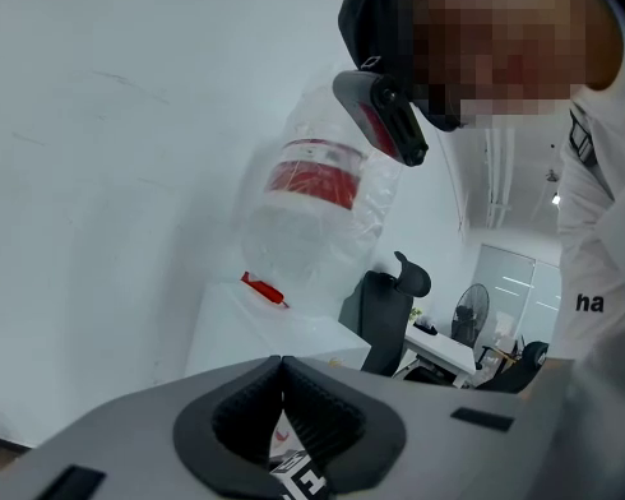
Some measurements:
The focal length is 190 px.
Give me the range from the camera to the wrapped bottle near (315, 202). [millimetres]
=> 285 millimetres
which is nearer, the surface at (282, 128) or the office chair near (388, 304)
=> The surface at (282, 128)
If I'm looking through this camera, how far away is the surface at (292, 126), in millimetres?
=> 316 millimetres
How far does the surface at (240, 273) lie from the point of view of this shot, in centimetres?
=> 42.7 centimetres
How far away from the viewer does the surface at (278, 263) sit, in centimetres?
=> 28.7 centimetres
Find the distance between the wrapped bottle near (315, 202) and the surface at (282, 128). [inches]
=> 11.2 inches
